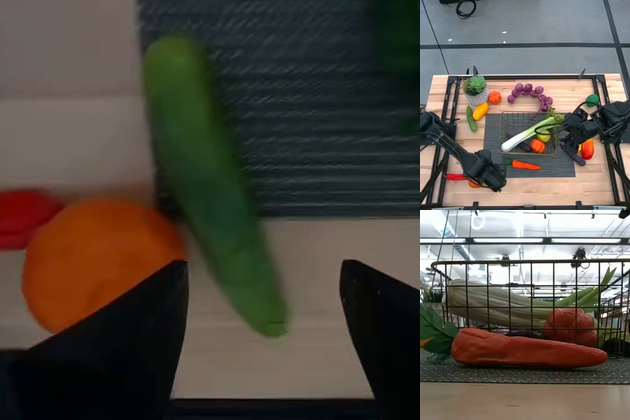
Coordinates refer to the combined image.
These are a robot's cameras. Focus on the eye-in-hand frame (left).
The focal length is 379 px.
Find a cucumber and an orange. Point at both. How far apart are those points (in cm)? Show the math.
Cucumber: at (206, 185), depth: about 17.8 cm
Orange: at (91, 257), depth: about 16.5 cm
Difference in the image plane: about 5.9 cm
Depth difference = 17.8 - 16.5 = 1.3 cm
Straight-line distance = sqrt(difference in the image plane^2 + depth difference^2) = sqrt(5.9^2 + 1.3^2) = 6.0 cm
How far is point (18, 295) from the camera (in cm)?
23.7
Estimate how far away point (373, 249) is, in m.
0.220
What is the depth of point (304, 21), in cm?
18.2
